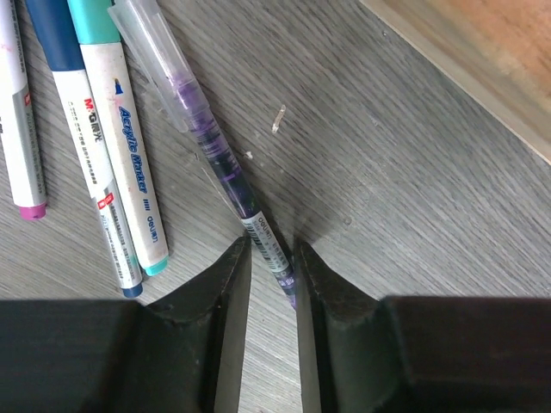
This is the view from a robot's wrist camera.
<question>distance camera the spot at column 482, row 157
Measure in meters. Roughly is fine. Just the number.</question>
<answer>0.13</answer>
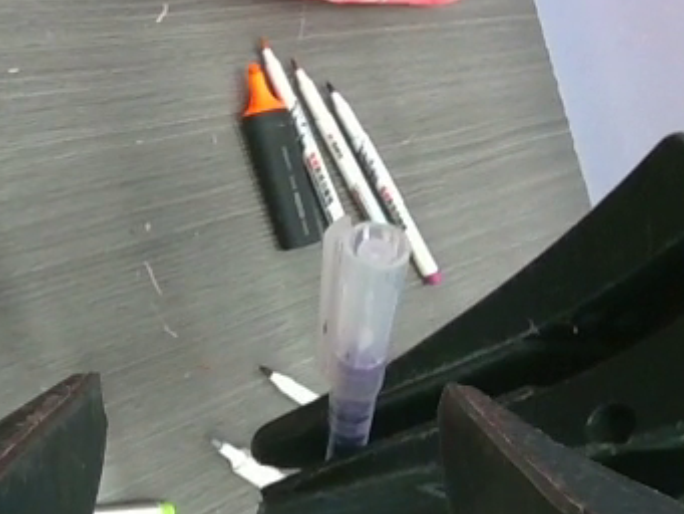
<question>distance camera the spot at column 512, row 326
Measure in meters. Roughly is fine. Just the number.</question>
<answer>0.18</answer>
